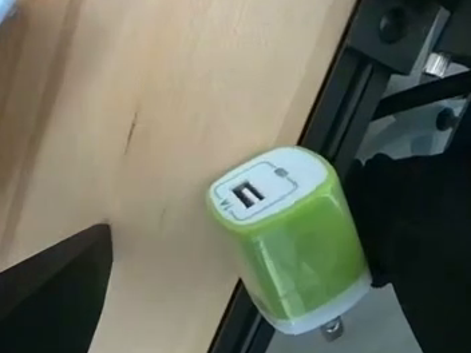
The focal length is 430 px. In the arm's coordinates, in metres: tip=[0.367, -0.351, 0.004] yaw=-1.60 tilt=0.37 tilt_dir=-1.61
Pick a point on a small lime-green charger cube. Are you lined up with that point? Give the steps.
Small lime-green charger cube: pixel (278, 205)
Spot straight below the gripper: (252, 239)
Error right in the picture ≈ 0.000 m
Error up in the picture ≈ 0.015 m
Picture right, in the arm's axes = (cos(yaw), sin(yaw)) = (cos(-1.60), sin(-1.60)) = (-0.029, -1.000)
Picture up, in the arm's axes = (-sin(yaw), cos(yaw)) = (1.000, -0.029)
Move = error right * picture right + error up * picture up = 0.000 * (-0.029, -1.000) + 0.015 * (1.000, -0.029) = (0.015, 0.000) m
Target = tip + move = (0.367, -0.351) + (0.015, 0.000) = (0.382, -0.351) m
Length of the move = sqrt(0.015^2 + 0.000^2) = 0.015 m
Lined up (within 0.02 m)? 0.015 < 0.02, so yes
